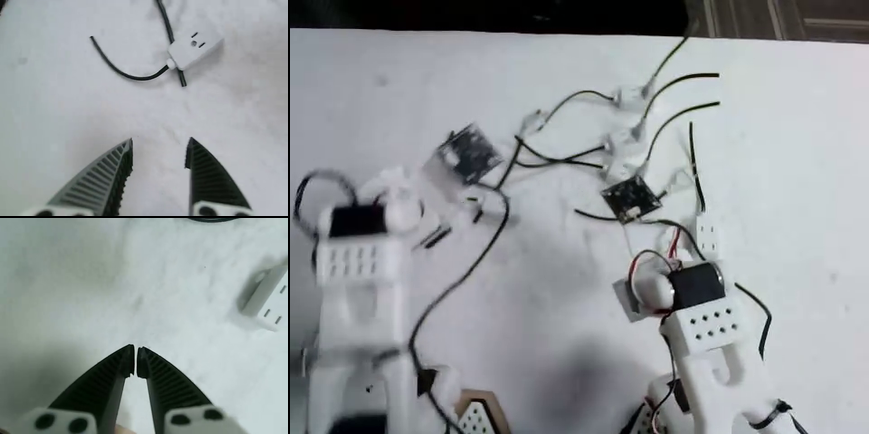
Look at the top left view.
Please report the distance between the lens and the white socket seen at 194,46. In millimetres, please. Approximately 190 mm.
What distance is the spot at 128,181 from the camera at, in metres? Close to 0.258 m.
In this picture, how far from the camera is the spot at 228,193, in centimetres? Looks like 8.2 cm.
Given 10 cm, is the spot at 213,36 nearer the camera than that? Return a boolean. false
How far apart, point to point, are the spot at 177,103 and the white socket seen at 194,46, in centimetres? 6.2 cm
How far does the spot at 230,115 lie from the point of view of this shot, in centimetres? About 20.2 cm from the camera.
